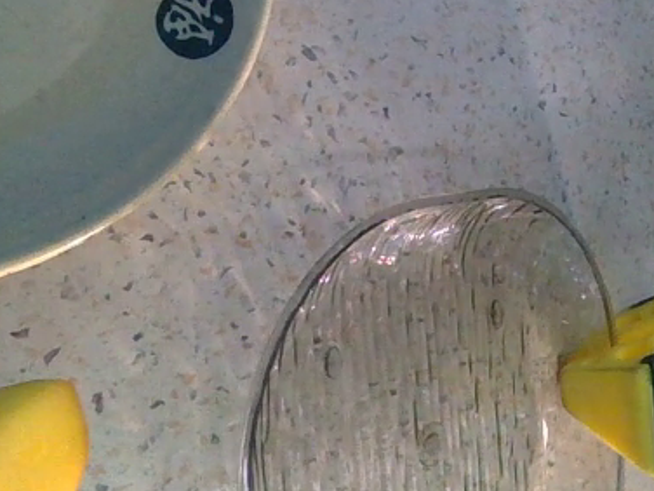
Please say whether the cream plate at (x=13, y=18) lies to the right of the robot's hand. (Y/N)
N
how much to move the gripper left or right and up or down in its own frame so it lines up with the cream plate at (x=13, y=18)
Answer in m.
0.079 left, 0.039 up
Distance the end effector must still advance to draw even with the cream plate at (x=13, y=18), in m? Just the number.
0.065
